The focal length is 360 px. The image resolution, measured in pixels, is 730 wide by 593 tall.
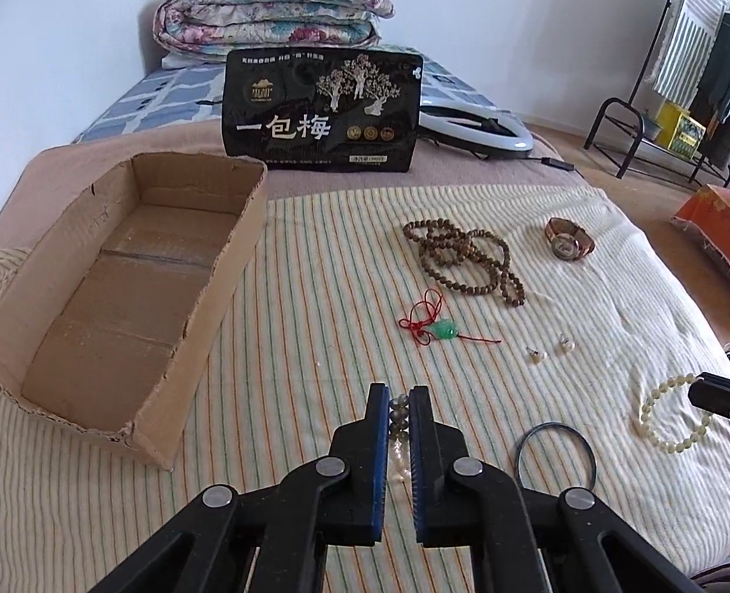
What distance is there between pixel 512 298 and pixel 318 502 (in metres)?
0.28

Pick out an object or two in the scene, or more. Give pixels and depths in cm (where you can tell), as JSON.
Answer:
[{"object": "pale bead bracelet", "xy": [668, 414]}, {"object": "open cardboard box", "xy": [119, 309], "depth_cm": 24.7}]

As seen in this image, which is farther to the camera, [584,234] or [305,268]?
[584,234]

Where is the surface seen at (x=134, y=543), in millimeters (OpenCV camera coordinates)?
(-142, 144, 145)

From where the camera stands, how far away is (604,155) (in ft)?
5.58

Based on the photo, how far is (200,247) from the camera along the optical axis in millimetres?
302

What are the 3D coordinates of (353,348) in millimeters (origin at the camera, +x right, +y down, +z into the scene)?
(-8, 37, 258)

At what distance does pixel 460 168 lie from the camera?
47.8 cm

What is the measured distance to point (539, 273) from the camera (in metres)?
0.34

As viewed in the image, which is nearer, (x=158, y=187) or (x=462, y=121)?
(x=158, y=187)

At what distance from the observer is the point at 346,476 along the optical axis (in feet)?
0.23

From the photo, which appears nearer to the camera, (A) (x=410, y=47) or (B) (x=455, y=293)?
(B) (x=455, y=293)

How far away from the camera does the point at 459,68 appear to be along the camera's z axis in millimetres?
1509

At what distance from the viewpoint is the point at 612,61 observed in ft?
4.72

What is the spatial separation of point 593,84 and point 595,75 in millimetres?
63

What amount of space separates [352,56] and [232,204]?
0.22 m

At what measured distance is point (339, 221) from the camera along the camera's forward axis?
355mm

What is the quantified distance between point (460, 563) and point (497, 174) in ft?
1.60
